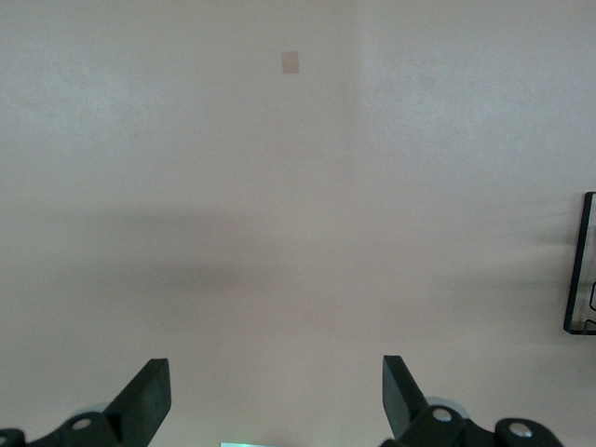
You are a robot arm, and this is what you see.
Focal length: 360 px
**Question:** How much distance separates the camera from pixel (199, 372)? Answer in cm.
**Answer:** 60.9 centimeters.

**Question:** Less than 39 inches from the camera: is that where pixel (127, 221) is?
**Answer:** Yes.

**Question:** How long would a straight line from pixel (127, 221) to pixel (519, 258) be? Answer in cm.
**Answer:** 61.2 centimeters.

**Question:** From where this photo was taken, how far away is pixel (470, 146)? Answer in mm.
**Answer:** 523 millimeters.

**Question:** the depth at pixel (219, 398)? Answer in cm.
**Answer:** 61.8 centimeters.

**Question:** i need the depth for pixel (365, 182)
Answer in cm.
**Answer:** 53.8 centimeters.

